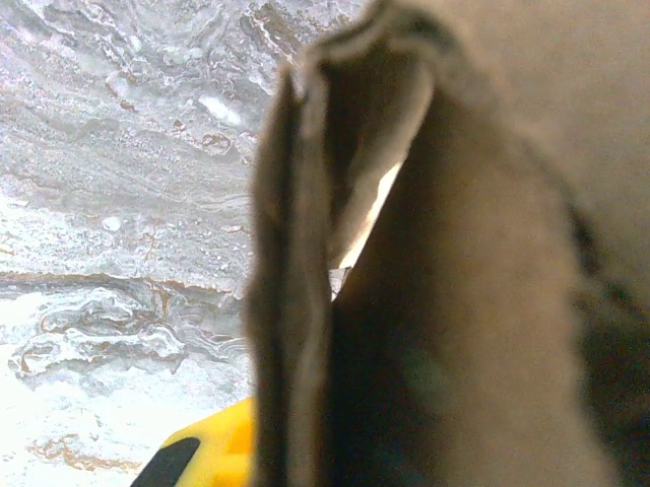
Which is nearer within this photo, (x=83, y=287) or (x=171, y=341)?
(x=83, y=287)

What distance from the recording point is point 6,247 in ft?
0.81

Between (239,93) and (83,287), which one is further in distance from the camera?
(239,93)

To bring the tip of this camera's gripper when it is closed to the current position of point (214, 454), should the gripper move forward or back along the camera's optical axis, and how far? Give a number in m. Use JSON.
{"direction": "back", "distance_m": 0.034}

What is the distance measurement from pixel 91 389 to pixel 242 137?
0.21m

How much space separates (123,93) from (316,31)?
0.534 feet

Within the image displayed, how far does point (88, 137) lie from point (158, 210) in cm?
6.5

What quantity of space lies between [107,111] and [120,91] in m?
0.02

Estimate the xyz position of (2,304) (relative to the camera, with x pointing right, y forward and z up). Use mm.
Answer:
(-206, 248, -38)

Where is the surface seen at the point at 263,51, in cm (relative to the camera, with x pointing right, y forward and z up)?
(-5.3, 31.5, 15.3)

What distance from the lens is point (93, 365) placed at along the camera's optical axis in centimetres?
27.1

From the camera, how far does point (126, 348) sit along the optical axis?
0.28 meters

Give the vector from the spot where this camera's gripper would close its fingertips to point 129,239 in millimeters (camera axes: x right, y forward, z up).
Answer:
(-142, 185, 38)

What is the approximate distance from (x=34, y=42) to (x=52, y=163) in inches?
3.03

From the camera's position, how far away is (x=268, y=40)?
316 mm

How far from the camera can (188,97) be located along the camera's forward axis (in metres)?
0.29

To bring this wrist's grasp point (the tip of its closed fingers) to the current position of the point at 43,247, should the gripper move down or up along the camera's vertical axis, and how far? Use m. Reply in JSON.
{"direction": "up", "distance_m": 0.033}

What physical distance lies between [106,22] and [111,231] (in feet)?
0.47

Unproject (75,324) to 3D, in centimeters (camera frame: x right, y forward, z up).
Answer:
(-17.1, 26.5, -5.4)

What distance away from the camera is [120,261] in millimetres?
276

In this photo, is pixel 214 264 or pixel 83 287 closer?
pixel 83 287

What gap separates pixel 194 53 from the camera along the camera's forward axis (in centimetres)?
29.3

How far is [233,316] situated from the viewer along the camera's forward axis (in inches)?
12.22

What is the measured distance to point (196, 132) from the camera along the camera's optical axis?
29.5 cm

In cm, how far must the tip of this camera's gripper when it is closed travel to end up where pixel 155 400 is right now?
24.6
